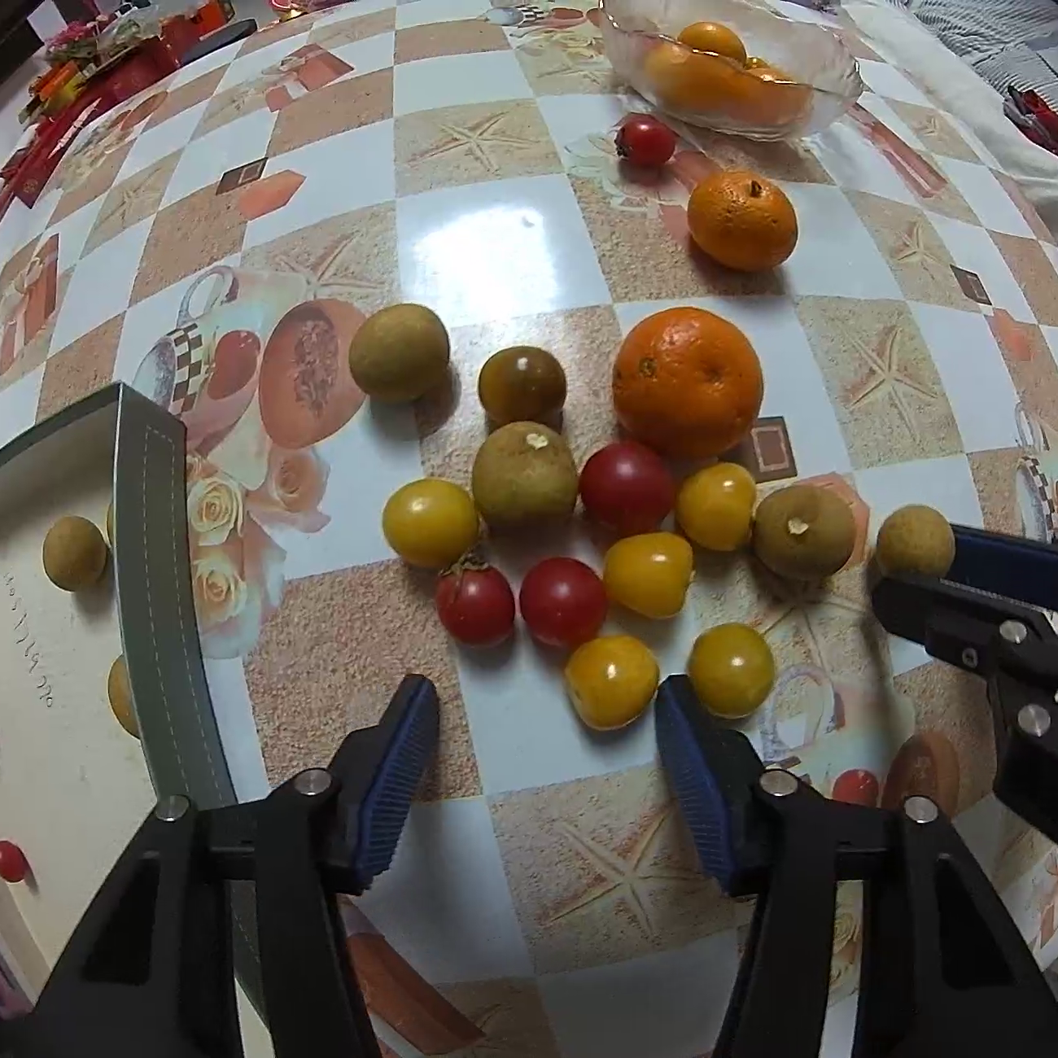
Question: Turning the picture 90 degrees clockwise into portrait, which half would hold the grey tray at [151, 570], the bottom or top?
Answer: Top.

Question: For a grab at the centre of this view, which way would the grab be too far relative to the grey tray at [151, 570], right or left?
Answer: Right.

